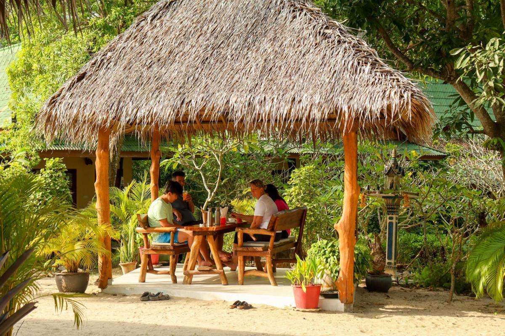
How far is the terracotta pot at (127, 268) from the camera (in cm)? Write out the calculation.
Edges: (118, 264), (136, 264)
Real span ~ 29.1 cm
Span in pixels = 136 - 118 = 18 px
Focal length ~ 580 px
Distance from the camera = focal length * real span / span in pixels = 580 * 29.1 / 18 = 937.7 cm
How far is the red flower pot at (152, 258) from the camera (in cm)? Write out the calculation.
Edges: (138, 251), (159, 258)
Real span ~ 36.4 cm
Span in pixels = sqrt((159 - 138)**2 + (258 - 251)**2) = 22 px
Distance from the camera = focal length * real span / span in pixels = 580 * 36.4 / 22 = 959.6 cm
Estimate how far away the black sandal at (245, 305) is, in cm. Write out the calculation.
Edges: (236, 307), (253, 307)
Real span ~ 19.6 cm
Span in pixels = 253 - 236 = 17 px
Distance from the camera = focal length * real span / span in pixels = 580 * 19.6 / 17 = 668.7 cm
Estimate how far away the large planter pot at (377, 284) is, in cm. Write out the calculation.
Edges: (365, 283), (391, 283)
Real span ~ 36.8 cm
Span in pixels = 391 - 365 = 26 px
Distance from the camera = focal length * real span / span in pixels = 580 * 36.8 / 26 = 820.9 cm
